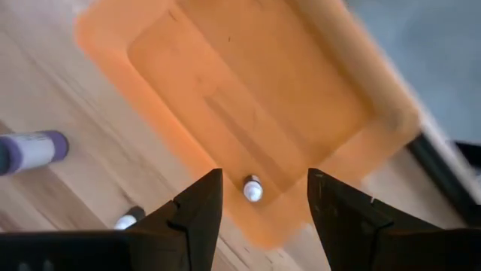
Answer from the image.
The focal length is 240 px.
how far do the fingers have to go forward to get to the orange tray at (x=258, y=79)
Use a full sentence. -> The remaining forward travel before the fingers are even with the orange tray at (x=258, y=79) is 17.4 centimetres.
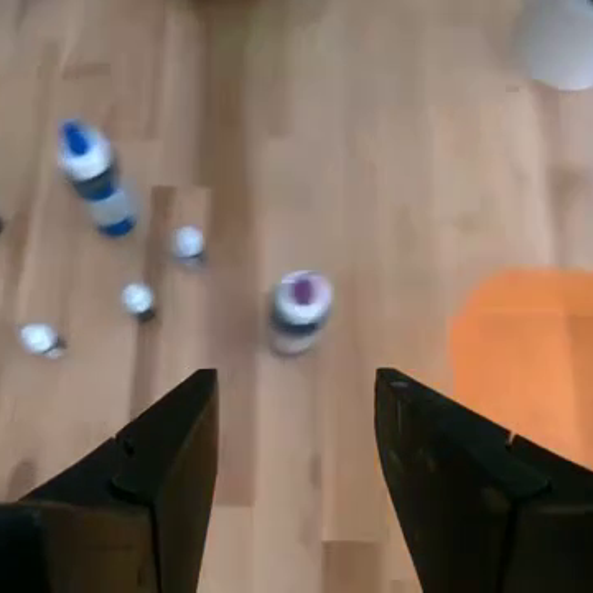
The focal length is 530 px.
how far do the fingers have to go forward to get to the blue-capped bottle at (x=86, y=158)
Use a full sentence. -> The remaining forward travel before the fingers are even with the blue-capped bottle at (x=86, y=158) is 22.4 centimetres.
